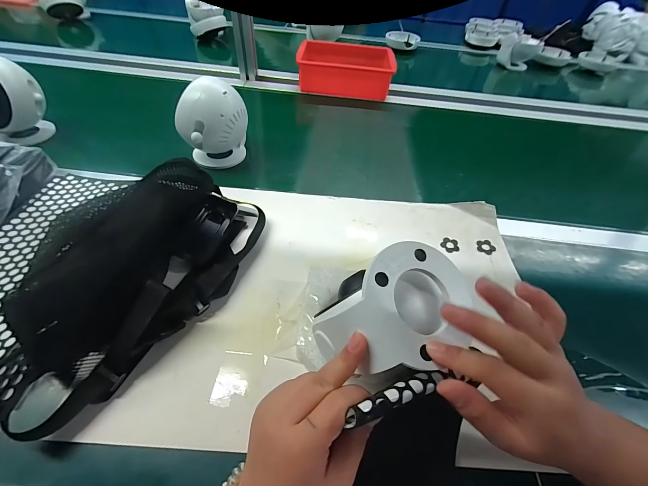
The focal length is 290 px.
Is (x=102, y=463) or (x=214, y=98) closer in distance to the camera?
(x=102, y=463)

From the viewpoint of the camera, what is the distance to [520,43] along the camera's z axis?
951 millimetres

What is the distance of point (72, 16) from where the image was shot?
3.226 ft

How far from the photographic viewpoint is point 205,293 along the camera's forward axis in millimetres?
327

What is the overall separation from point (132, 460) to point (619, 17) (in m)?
1.849

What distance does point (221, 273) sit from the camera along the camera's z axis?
1.120 feet

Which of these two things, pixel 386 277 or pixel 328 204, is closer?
pixel 386 277

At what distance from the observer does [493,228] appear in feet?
1.482

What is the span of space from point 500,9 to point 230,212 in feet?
8.488

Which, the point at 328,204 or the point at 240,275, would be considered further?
the point at 328,204

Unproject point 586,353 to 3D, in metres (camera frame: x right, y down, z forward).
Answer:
(0.298, 0.125, 0.335)

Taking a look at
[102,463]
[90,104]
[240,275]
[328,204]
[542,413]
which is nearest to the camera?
[542,413]

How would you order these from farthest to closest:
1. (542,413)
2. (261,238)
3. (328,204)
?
(328,204) > (261,238) > (542,413)

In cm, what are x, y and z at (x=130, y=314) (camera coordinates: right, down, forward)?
(-18.9, 6.9, 28.7)

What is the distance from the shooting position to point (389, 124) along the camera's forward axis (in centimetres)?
66.9

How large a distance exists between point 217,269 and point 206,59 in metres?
0.938

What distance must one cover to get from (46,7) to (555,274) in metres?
1.529

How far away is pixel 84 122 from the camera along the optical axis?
0.596 metres

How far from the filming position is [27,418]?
264mm

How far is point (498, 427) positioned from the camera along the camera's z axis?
182 mm

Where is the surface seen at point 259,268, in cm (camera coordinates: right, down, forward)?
(-8.4, 3.3, 38.2)

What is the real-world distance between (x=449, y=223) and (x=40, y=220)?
57.9cm

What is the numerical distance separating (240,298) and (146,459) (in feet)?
0.536
